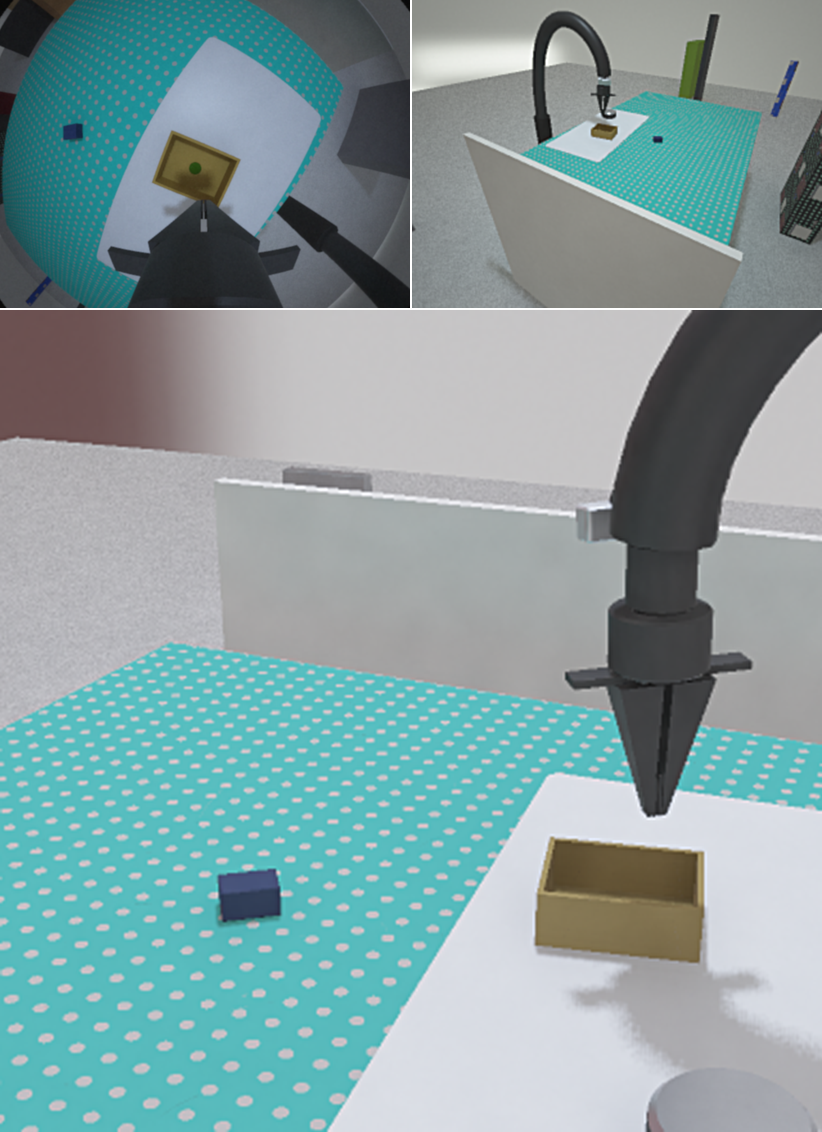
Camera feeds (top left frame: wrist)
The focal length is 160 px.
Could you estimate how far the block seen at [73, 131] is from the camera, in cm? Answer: 22 cm.
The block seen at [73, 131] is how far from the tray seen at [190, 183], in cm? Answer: 25 cm.
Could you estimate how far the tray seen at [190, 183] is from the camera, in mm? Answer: 262 mm.
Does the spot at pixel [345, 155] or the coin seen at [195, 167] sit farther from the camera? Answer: The spot at pixel [345, 155].
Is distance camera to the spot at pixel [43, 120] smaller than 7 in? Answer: No.
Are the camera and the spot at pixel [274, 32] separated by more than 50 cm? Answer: No.
